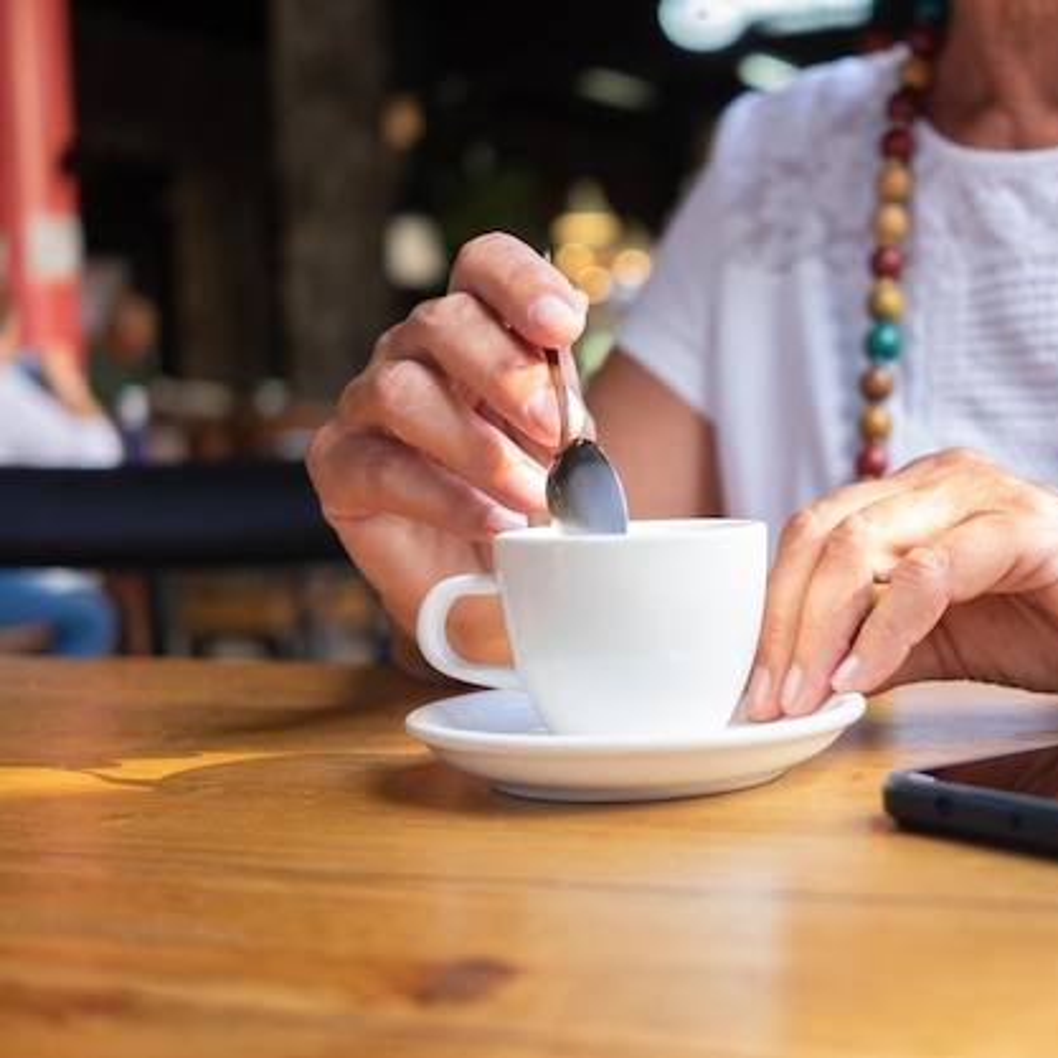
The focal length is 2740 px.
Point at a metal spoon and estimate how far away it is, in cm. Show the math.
Location: (582, 473)
Edge pixels: (549, 348), (597, 531)
Size in pixels = √((597 - 549)² + (531 - 348)²) = 189 px
Physical size ≈ 5.3 cm
Depth = focal length × physical size / size in pixels = 2740 × 5.3 / 189 = 76.8 cm
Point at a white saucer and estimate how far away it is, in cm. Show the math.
Location: (615, 762)
Edge pixels: (412, 731), (853, 721)
Size in pixels = √((853 - 412)² + (731 - 721)²) = 441 px
Physical size ≈ 11.0 cm
Depth = focal length × physical size / size in pixels = 2740 × 11.0 / 441 = 68.3 cm
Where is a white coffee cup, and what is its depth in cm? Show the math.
Location: (617, 622)
Edge pixels: (419, 638), (759, 615)
Size in pixels = √((759 - 419)² + (638 - 615)²) = 341 px
Physical size ≈ 8.8 cm
Depth = focal length × physical size / size in pixels = 2740 × 8.8 / 341 = 70.7 cm
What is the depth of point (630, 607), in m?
0.703
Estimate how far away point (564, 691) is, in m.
0.717
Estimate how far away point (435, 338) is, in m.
0.846
